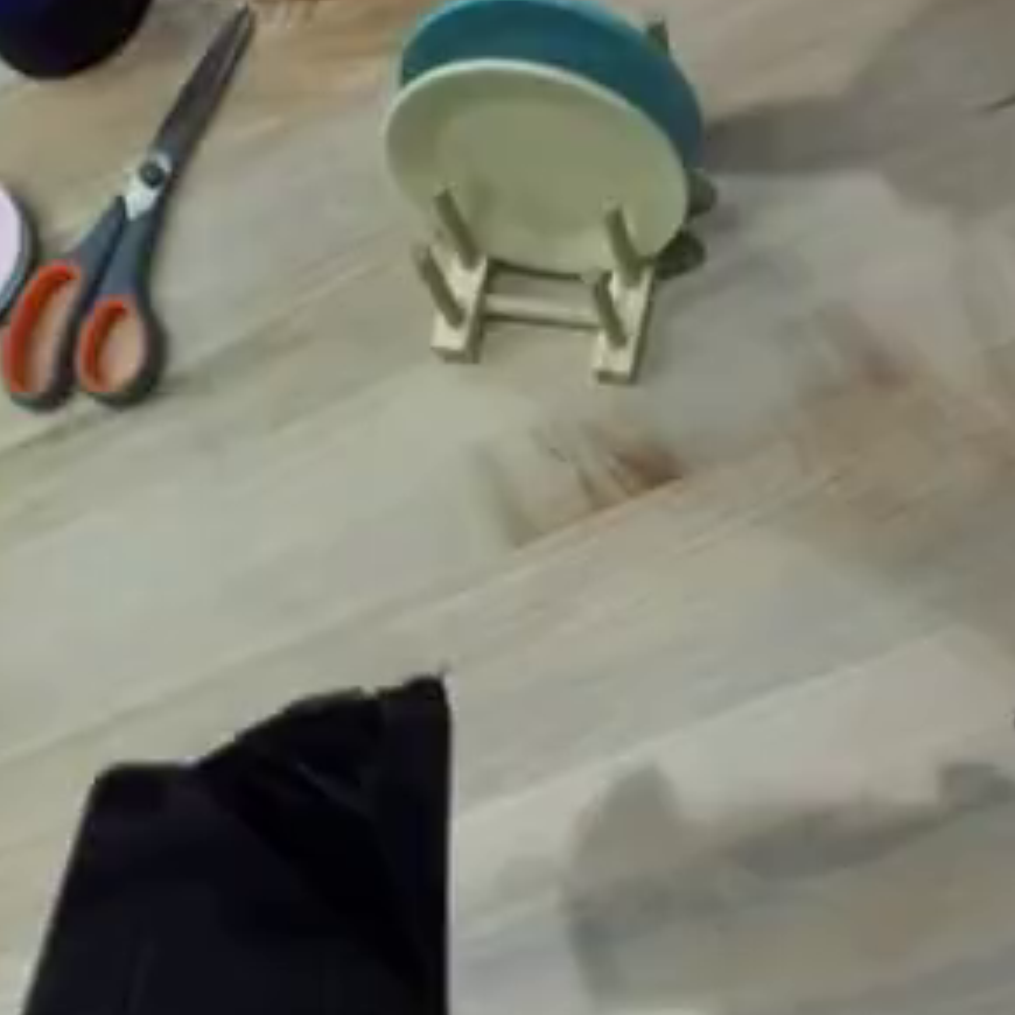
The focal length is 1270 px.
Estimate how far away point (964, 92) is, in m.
0.501
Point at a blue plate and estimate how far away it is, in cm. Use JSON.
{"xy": [533, 26], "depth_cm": 42.1}
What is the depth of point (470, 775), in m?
0.498
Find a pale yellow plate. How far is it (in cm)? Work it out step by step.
Location: (509, 131)
Endpoints: (401, 99), (673, 235)
Span in pixels = sqrt((673 - 401)^2 + (235 - 99)^2) = 304 px
True span: about 11.3 cm
Depth = focal length * true span / span in pixels = 1270 * 11.3 / 304 = 47.2 cm
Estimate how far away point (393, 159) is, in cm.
47.0
